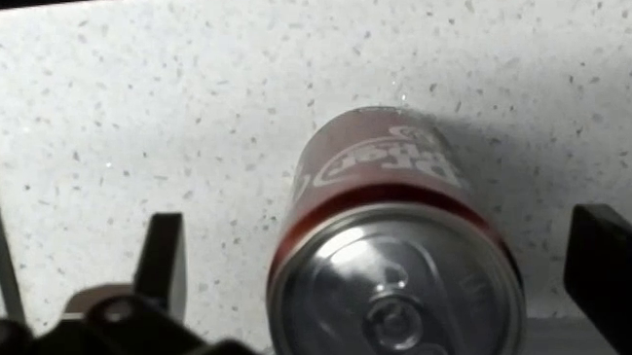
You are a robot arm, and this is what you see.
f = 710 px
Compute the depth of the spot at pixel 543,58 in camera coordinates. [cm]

Around 24.5 centimetres

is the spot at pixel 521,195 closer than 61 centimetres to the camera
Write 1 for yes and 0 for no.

1

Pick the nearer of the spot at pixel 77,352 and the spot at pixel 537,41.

The spot at pixel 77,352

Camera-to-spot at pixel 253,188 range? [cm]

Around 26.1 centimetres

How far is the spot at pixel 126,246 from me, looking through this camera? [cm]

Around 26.9 centimetres

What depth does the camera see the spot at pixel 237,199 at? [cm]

Around 26.2 centimetres

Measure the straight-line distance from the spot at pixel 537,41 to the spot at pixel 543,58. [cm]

Around 0.6 centimetres

